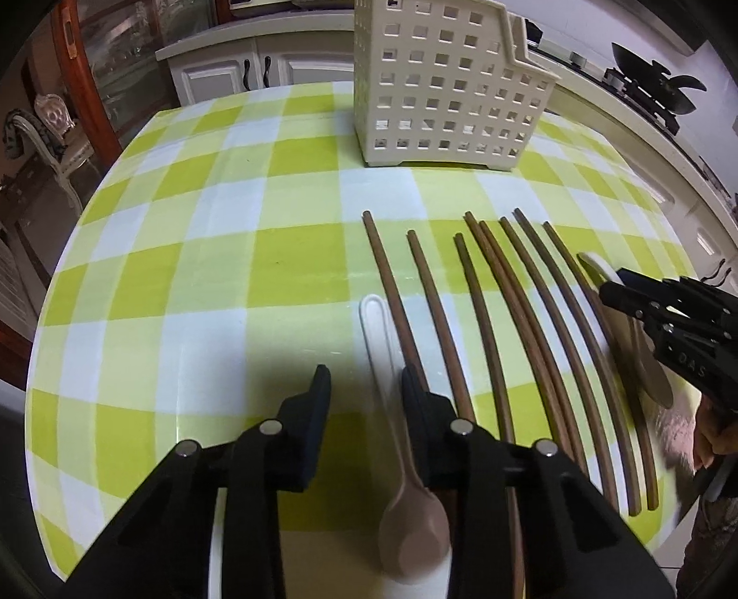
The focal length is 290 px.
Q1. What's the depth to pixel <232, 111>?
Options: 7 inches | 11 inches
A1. 11 inches

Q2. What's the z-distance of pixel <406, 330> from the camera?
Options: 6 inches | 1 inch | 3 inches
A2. 6 inches

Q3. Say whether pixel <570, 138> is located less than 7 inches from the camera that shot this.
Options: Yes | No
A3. No

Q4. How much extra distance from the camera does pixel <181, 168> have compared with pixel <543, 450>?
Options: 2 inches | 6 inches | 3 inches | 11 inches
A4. 6 inches

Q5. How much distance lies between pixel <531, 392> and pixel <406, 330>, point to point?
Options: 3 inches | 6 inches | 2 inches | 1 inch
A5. 3 inches

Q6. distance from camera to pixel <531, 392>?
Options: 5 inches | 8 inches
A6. 5 inches

